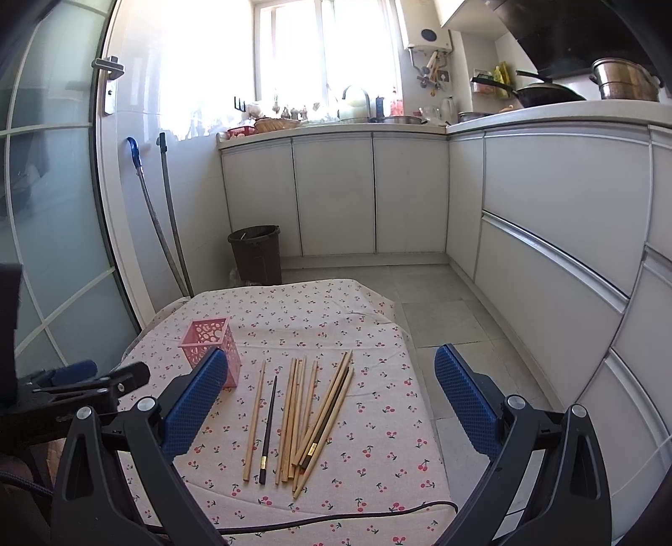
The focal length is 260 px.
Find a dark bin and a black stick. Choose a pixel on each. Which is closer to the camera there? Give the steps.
Dark bin: pixel (255, 245), depth ≈ 111.8 cm
Black stick: pixel (267, 438), depth ≈ 29.9 cm
Comparison: 29.9 < 111.8
Answer: black stick
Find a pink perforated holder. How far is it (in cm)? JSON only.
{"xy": [204, 334], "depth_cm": 41.6}
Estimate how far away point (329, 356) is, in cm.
46.1
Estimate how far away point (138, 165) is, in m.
0.59
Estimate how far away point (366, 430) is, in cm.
31.0
